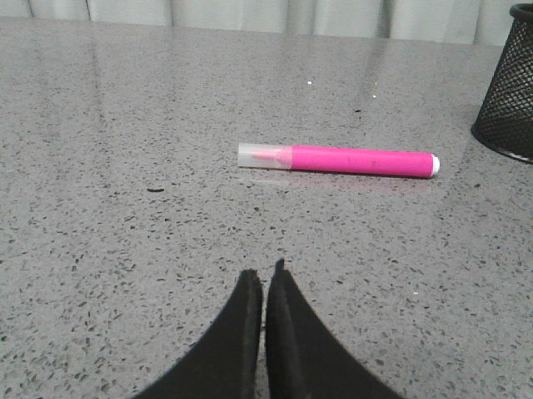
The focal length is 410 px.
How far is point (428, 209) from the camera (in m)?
0.243
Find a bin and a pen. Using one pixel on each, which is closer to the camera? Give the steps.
Bin: at (507, 91), depth ≈ 29.3 cm
Pen: at (337, 158), depth ≈ 26.3 cm
Compare the depths: 26.3 < 29.3
Closer: pen
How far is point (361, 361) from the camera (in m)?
0.157
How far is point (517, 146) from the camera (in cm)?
29.9
